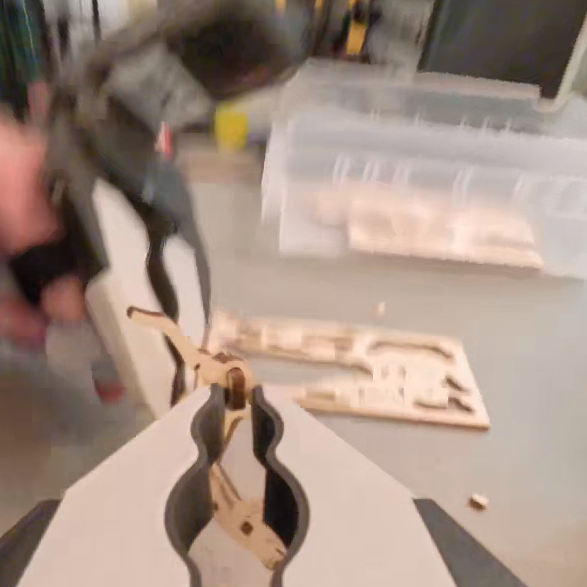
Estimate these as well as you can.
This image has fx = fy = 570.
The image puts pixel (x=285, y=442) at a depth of 10.5 centimetres.
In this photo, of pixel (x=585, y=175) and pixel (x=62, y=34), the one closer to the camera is pixel (x=585, y=175).
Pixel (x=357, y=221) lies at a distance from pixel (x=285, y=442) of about 41.3 centimetres.
